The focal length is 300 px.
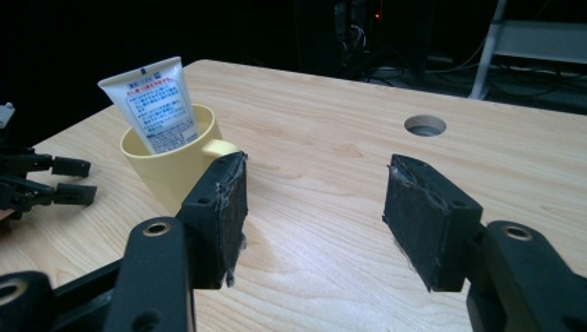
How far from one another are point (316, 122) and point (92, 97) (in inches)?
34.00

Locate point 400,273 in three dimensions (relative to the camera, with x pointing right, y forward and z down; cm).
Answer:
(8.6, 23.9, 8.6)

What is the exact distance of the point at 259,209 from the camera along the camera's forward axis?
31.5 centimetres

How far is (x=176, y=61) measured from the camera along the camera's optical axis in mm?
236

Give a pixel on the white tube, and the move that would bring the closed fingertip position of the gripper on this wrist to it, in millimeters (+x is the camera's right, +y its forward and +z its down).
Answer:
[155,104], offset (-119, 128, -56)

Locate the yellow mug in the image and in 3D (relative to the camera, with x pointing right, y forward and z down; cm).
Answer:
(172, 169), at (-10.0, 24.8, 0.3)

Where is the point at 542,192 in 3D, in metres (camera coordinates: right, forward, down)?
(0.231, 0.276, 0.025)

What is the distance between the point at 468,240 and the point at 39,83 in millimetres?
1085

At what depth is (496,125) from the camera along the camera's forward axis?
0.362 metres

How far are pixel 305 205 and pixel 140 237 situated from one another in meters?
0.251

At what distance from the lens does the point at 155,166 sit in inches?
9.61

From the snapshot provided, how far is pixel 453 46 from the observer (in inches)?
72.15

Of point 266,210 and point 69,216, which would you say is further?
point 69,216

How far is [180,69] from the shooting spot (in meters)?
0.240

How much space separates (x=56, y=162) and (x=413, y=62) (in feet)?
5.304

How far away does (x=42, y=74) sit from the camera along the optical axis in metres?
0.828

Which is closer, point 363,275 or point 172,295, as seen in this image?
point 172,295

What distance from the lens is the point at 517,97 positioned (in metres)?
1.519
